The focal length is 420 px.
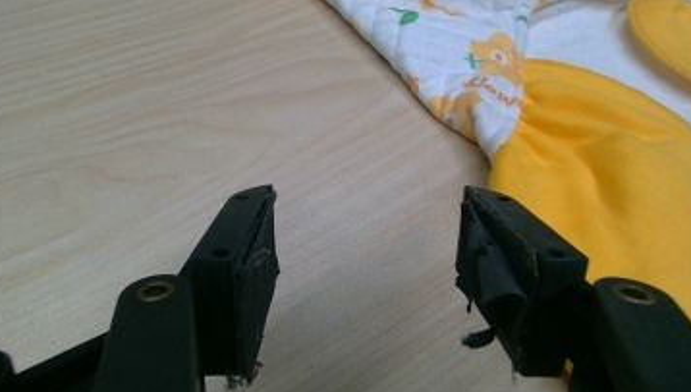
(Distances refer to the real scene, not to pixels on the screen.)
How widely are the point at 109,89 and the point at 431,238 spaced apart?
5.24 inches

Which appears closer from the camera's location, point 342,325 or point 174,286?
point 174,286

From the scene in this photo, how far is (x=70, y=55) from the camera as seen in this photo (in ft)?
0.549

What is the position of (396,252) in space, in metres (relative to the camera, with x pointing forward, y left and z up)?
(0.134, -0.016, -0.018)

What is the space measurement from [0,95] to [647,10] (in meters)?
0.284

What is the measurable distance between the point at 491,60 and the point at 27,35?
194mm

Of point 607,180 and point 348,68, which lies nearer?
point 607,180

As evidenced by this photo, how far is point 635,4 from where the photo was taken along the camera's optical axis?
208 mm

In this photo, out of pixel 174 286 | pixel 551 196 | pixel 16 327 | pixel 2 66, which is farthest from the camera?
pixel 2 66

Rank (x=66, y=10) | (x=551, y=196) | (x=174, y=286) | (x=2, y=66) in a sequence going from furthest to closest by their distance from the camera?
(x=66, y=10) > (x=2, y=66) > (x=551, y=196) > (x=174, y=286)

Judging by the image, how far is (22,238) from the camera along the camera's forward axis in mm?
123

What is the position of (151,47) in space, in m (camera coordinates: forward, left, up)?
(0.174, 0.082, 0.063)

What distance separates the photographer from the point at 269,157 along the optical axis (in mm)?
149

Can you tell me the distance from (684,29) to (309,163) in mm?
190

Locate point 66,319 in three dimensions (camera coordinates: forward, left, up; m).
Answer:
(0.112, 0.077, -0.034)

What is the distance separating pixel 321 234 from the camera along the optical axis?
13.4cm

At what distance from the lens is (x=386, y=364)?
0.375ft

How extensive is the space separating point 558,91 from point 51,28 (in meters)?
0.213

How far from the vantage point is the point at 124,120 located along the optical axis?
5.96 inches

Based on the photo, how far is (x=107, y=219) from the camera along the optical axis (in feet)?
0.425

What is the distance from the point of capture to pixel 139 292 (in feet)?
0.212

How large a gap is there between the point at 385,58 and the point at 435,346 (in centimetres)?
12.2
